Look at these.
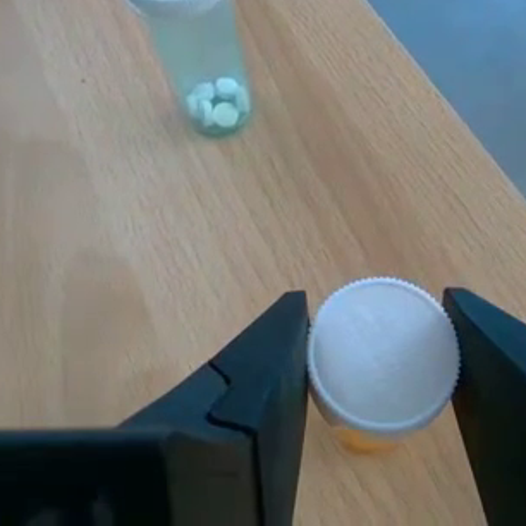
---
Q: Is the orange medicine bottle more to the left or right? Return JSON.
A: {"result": "right"}
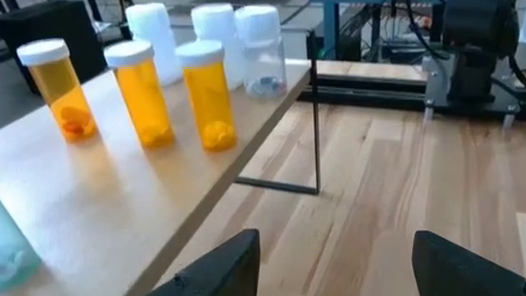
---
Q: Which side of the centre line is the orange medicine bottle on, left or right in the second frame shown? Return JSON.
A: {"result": "left"}
